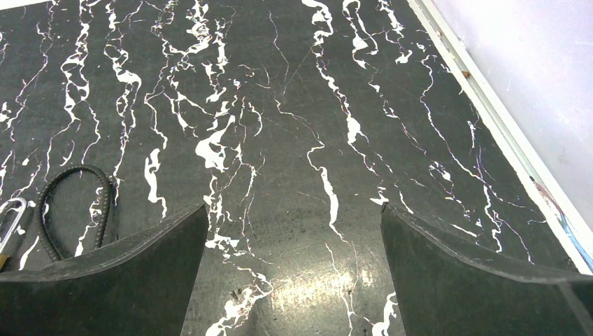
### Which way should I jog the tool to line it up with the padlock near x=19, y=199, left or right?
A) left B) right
A) left

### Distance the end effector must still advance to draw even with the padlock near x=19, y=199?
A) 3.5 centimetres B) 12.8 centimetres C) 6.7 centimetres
C) 6.7 centimetres

